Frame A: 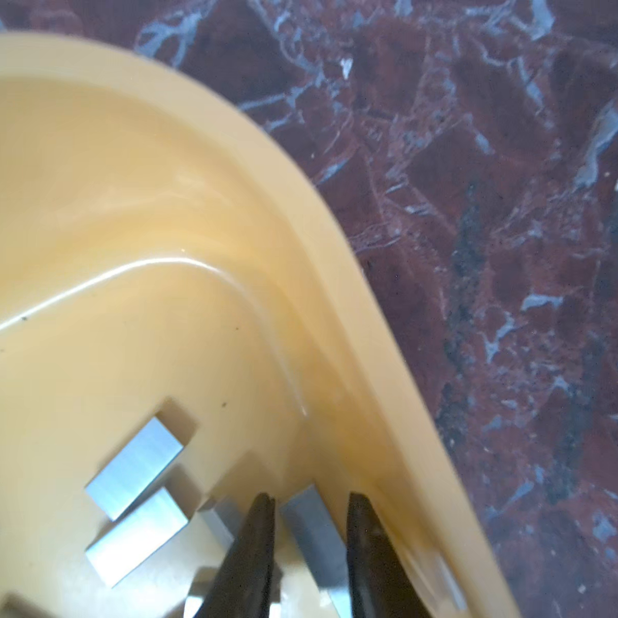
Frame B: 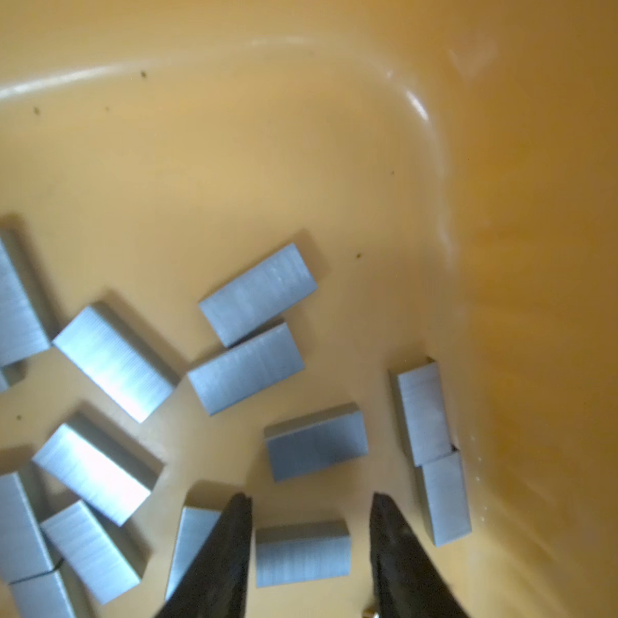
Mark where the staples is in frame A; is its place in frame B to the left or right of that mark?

right

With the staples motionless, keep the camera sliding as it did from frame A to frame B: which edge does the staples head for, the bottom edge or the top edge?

the top edge

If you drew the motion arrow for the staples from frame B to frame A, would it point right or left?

left

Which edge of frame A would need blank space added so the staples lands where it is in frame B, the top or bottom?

bottom

